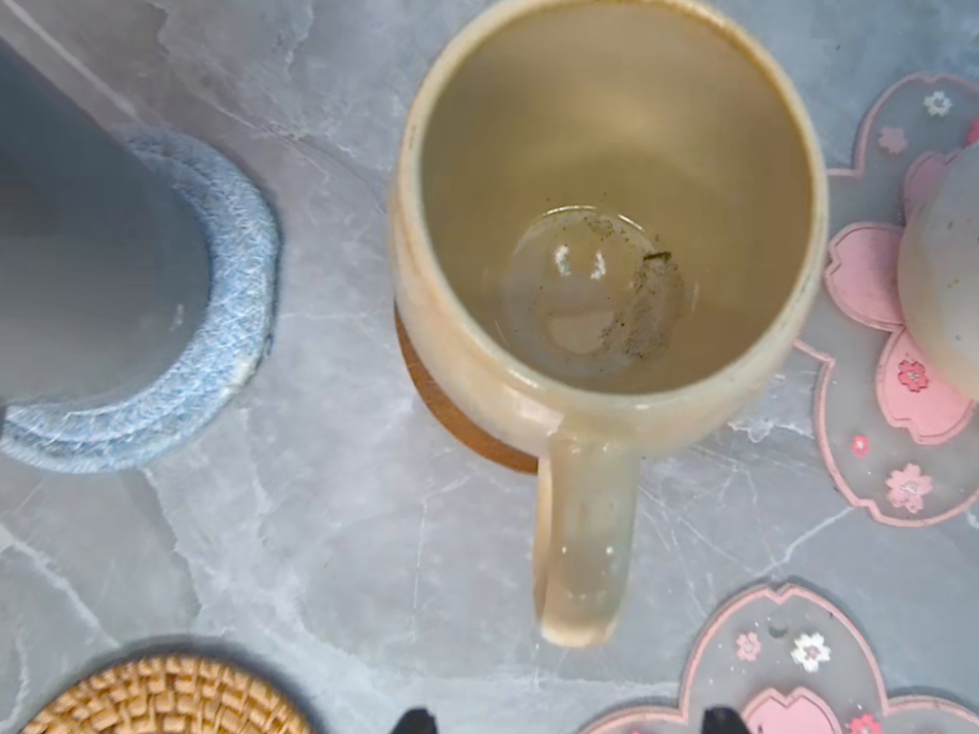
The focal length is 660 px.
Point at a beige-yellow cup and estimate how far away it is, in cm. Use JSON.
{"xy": [625, 286], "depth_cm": 21.4}
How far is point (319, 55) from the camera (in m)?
0.232
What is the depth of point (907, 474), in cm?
22.1
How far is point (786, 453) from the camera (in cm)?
22.2
